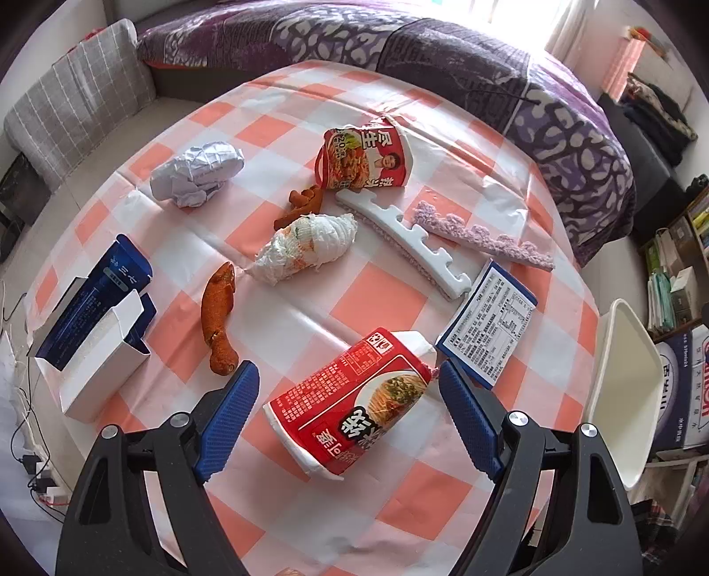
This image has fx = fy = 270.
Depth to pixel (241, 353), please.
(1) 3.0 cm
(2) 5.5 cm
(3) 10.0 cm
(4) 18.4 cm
(4) 18.4 cm
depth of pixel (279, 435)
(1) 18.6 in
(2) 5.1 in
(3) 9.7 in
(2) 5.1 in
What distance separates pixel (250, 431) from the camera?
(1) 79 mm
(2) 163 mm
(2) 163 mm
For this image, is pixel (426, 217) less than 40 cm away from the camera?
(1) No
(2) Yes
(2) Yes
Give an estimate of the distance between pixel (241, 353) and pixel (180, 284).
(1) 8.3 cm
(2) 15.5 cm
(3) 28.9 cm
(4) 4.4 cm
(1) 8.3 cm
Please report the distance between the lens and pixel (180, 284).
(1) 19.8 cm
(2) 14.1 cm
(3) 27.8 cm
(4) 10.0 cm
(1) 19.8 cm
